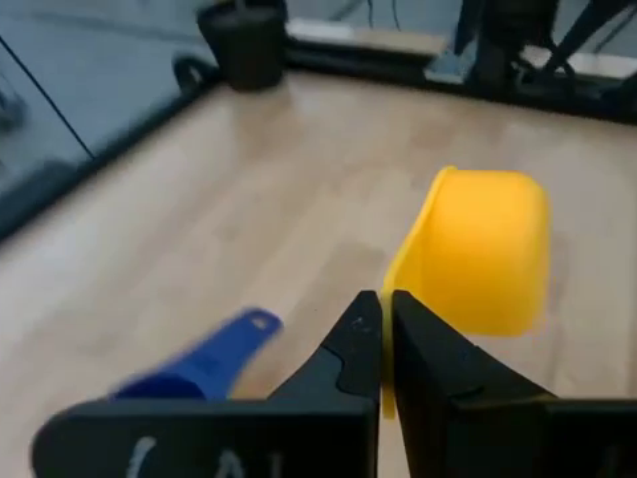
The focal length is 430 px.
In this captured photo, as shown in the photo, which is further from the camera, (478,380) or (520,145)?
(520,145)

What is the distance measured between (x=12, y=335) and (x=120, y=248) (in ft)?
0.359

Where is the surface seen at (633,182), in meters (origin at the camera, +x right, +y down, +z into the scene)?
(0.313, -0.056, 0.405)

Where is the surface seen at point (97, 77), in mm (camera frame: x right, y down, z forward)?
(-1393, -1020, 2794)

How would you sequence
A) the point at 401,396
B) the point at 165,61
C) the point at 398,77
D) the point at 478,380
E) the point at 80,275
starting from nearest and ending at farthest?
1. the point at 478,380
2. the point at 401,396
3. the point at 80,275
4. the point at 398,77
5. the point at 165,61

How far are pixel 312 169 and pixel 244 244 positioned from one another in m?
0.125

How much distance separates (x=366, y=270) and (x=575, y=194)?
0.730 ft

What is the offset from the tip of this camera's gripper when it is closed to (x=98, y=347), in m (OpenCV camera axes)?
(-0.189, 0.065, 0.238)

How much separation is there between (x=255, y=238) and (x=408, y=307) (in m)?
0.328

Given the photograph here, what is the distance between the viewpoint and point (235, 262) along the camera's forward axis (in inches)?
15.47

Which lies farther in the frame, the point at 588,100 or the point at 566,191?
the point at 588,100

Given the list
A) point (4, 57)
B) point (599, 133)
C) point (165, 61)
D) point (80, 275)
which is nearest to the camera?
point (80, 275)

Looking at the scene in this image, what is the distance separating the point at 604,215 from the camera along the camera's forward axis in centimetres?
37.8

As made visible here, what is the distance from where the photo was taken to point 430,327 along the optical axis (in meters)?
0.082

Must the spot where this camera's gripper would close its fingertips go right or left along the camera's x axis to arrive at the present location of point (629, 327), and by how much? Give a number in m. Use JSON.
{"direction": "right", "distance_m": 0.212}

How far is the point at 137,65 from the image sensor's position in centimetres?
286.2

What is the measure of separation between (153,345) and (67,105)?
269.9 centimetres

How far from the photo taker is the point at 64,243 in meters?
0.437

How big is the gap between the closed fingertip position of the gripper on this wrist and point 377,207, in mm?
320

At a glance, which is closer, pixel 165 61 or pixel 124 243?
pixel 124 243

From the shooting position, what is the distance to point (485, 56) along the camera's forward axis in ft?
1.662

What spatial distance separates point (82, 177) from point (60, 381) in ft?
0.830

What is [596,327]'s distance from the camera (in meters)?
0.302

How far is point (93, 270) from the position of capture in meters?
0.407

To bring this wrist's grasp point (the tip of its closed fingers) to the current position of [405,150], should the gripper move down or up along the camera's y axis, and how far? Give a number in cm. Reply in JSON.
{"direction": "up", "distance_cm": 12.0}

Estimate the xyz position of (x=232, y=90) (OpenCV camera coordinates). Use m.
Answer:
(-0.123, -0.214, 0.629)

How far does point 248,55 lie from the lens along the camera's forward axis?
0.560m
